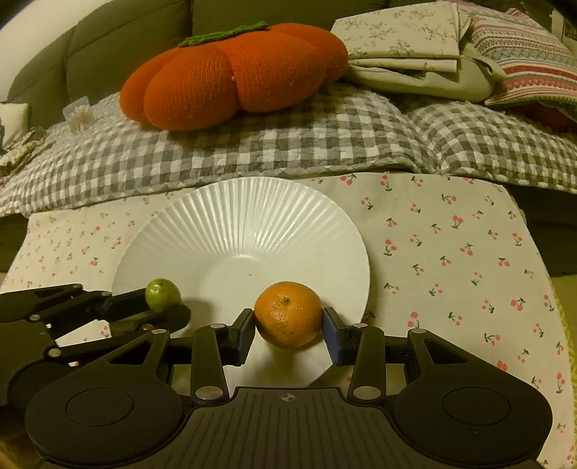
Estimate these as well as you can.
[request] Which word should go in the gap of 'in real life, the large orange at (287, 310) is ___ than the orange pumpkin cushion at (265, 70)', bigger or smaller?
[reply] Smaller
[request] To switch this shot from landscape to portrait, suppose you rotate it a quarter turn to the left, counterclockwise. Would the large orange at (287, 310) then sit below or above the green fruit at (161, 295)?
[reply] Above
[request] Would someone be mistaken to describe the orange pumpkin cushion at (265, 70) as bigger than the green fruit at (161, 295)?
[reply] No
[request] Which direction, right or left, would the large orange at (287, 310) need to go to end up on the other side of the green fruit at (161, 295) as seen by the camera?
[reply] Left
